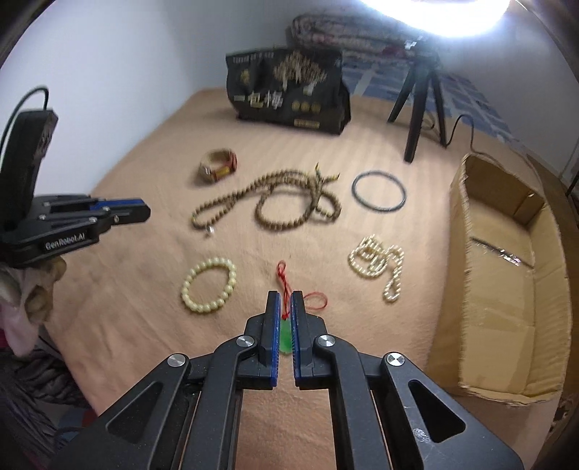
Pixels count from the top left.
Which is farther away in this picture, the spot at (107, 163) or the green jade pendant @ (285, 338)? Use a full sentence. Between the spot at (107, 163) and the green jade pendant @ (285, 338), the more distant from the lens is the spot at (107, 163).
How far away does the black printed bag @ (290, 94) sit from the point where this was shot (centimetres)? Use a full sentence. The scene depth at the black printed bag @ (290, 94) is 32.0 centimeters.
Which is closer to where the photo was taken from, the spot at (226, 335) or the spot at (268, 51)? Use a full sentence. When the spot at (226, 335) and the spot at (268, 51) are compared by distance to the camera, the closer is the spot at (226, 335).
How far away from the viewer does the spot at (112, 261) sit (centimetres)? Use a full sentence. From where the picture was taken, the spot at (112, 261) is about 25.1 centimeters away.
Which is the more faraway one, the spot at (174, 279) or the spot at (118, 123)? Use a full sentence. Between the spot at (174, 279) and the spot at (118, 123), the one lying at greater depth is the spot at (118, 123).
